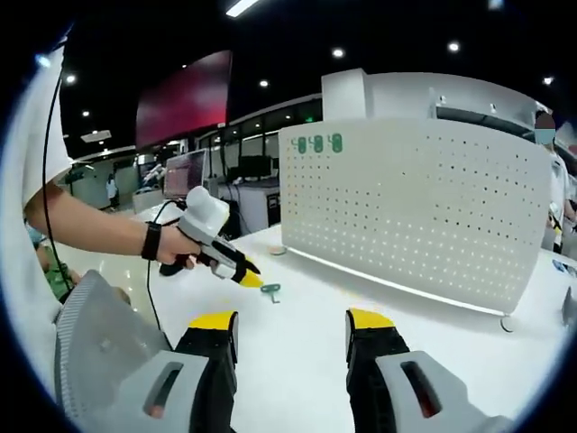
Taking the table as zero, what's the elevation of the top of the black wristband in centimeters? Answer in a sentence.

Its top is 19.1 cm up.

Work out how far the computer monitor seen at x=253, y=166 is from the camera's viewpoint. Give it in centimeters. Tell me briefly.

Somewhere near 301.2 cm.

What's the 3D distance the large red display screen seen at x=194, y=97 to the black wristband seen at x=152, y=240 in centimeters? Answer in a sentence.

That's roughly 63.0 cm.

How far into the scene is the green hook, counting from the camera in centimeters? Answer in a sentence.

I'd say 39.1 cm.

